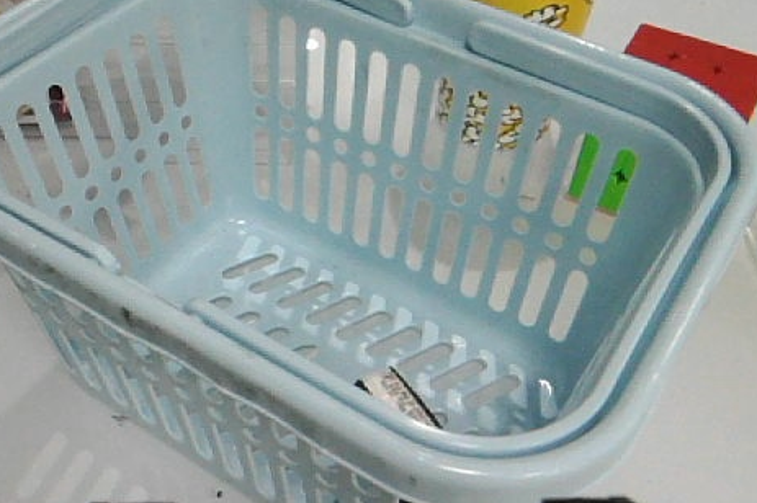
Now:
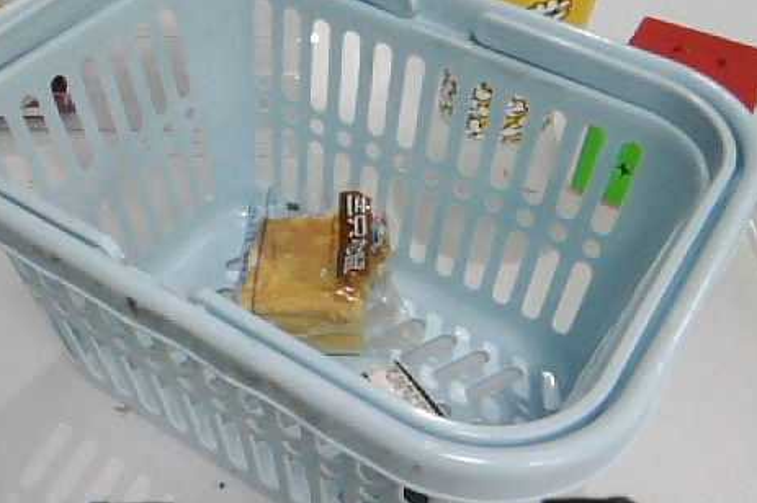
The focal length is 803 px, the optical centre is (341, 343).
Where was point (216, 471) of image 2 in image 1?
[213, 480]
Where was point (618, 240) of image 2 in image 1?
[614, 248]
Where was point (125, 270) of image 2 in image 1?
[119, 280]
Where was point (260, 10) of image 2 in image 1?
[256, 18]
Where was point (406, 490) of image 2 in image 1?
[402, 501]
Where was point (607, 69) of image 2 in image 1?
[602, 77]
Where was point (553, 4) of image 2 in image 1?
[549, 11]
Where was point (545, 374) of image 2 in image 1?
[542, 382]
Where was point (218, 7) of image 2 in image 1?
[214, 16]
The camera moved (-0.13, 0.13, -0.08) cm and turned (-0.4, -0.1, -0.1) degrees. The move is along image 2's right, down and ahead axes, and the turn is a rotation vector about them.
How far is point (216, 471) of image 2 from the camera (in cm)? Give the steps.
Same point in image 1: (213, 480)
Lens distortion: small
With the camera's turn undone = (213, 480) rotated by (0.4, 0.1, 0.1) degrees = (214, 474)
Parallax in y = 474 - 471 = 3 px, too small to triangulate
Depth by eye ~ 42.9 cm
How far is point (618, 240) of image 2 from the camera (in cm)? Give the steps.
Same point in image 1: (614, 248)
Lens distortion: small
With the camera's turn undone = (614, 248) rotated by (0.4, 0.1, 0.1) degrees = (616, 243)
Parallax in y = 243 - 240 = 3 px, too small to triangulate
Depth by eye ~ 38.8 cm
